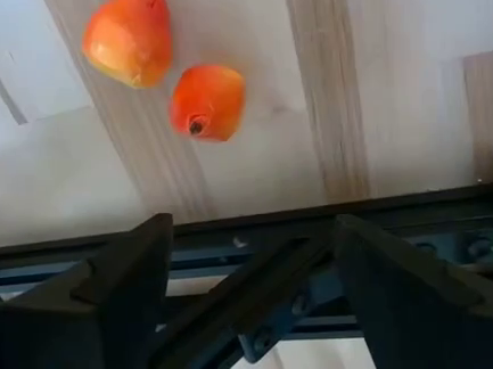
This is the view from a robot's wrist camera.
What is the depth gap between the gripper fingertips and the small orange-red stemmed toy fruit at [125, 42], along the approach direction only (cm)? In the gripper's forward direction, the gap from the tips to the small orange-red stemmed toy fruit at [125, 42] measures 3.0 cm.
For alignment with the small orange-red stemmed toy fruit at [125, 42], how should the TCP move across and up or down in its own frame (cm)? The planar move that aligns the end effector with the small orange-red stemmed toy fruit at [125, 42] is 4.1 cm to the left and 5.1 cm up.
